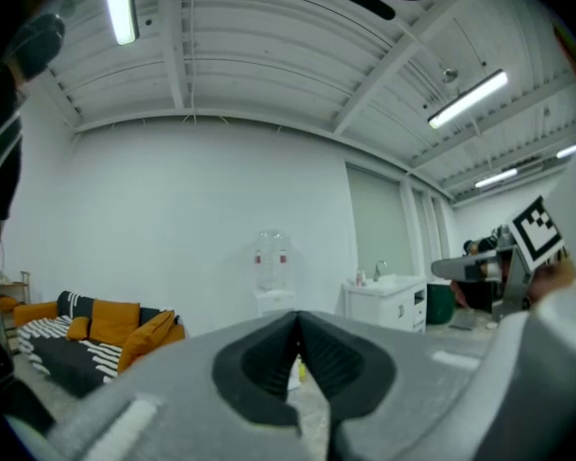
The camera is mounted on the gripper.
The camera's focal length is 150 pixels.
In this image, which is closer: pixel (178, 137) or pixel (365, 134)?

pixel (178, 137)

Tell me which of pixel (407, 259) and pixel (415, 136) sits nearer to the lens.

pixel (415, 136)

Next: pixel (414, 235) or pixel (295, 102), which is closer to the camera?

pixel (295, 102)

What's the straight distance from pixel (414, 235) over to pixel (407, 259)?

approximately 0.50 metres

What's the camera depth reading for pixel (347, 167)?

approximately 2.20 metres

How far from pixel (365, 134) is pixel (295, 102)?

approximately 1.18 metres

